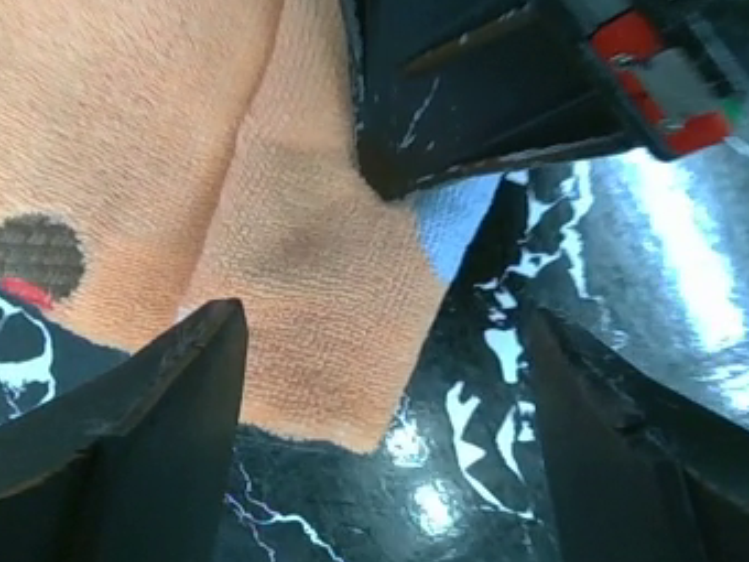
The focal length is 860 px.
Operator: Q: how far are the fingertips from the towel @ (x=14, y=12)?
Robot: 108 millimeters
